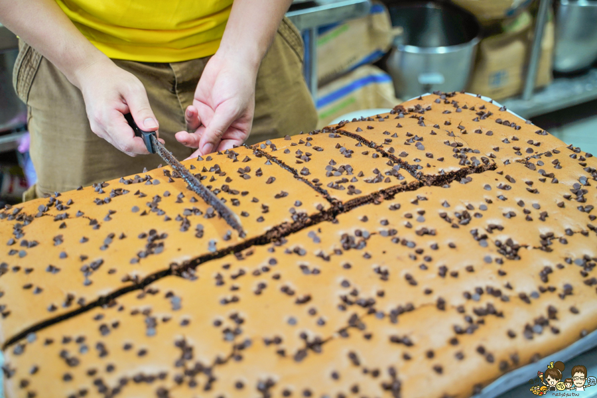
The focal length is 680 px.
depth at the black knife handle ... 100.1 cm
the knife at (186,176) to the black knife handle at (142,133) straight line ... 10.9 cm
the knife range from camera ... 95.3 cm
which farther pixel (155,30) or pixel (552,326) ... pixel (155,30)
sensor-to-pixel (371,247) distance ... 86.5 cm
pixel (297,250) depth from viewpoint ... 85.7 cm
